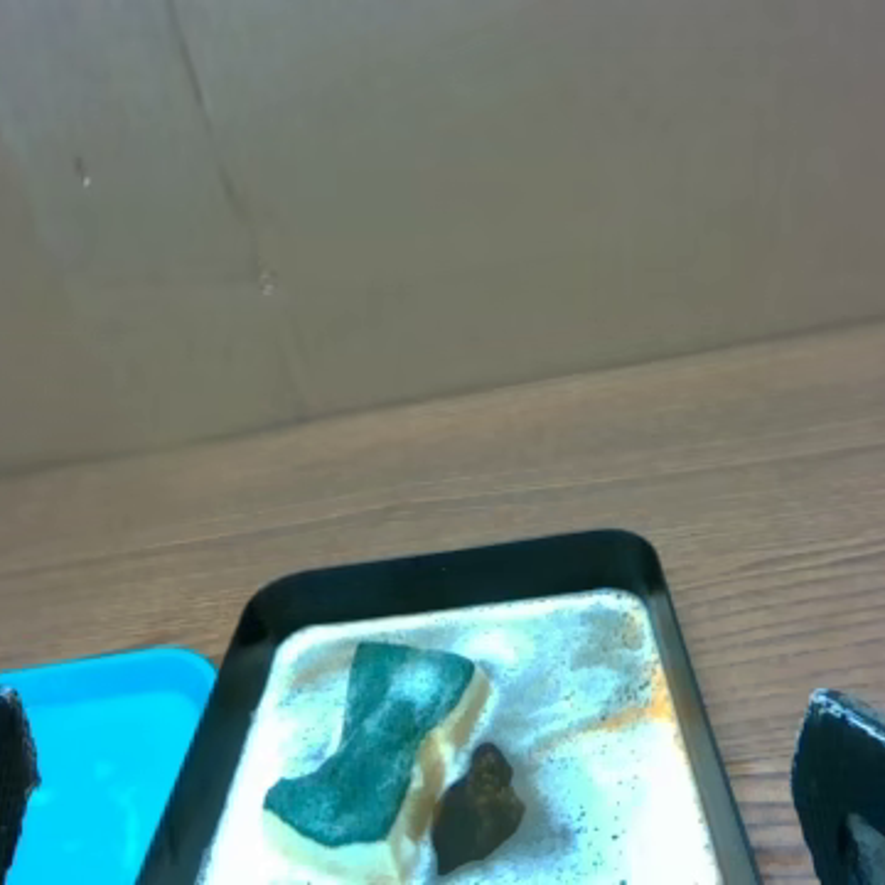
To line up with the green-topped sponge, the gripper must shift left.
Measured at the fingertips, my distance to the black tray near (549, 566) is 28.0 centimeters.
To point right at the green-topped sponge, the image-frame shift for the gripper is down.
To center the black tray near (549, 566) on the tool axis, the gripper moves 6.3 centimeters right and 13.4 centimeters down.
